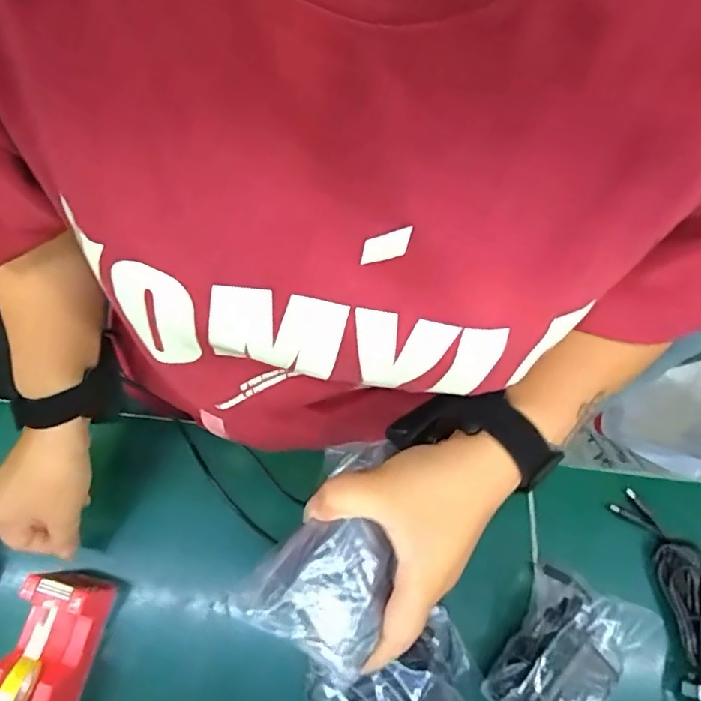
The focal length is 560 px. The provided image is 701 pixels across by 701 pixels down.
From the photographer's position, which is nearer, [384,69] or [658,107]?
[384,69]

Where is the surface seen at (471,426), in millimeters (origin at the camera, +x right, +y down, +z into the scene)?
(66, 42, 337)

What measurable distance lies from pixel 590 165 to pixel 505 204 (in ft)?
0.094

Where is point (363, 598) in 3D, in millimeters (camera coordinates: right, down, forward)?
(4, 127, 303)

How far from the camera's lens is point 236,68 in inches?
6.48

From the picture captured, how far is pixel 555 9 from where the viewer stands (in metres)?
0.163

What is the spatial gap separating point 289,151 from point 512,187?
78 mm

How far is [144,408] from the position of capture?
1.597 ft

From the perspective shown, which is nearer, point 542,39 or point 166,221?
point 542,39

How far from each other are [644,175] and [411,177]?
0.078 metres

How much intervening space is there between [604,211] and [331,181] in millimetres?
96

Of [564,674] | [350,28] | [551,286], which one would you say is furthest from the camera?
[564,674]

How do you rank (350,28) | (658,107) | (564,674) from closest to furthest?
1. (350,28)
2. (658,107)
3. (564,674)

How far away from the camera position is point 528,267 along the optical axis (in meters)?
0.219

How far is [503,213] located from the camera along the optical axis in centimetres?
20.6

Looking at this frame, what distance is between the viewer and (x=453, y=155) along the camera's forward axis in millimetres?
189

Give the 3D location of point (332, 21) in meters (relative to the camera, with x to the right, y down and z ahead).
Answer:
(-0.006, -0.096, 0.156)

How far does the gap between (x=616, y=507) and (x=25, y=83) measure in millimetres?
541

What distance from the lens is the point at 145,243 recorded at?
0.671 ft

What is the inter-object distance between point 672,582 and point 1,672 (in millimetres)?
517

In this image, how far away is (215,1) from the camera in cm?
15.3

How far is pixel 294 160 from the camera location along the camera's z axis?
0.605ft

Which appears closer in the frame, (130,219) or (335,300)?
(130,219)
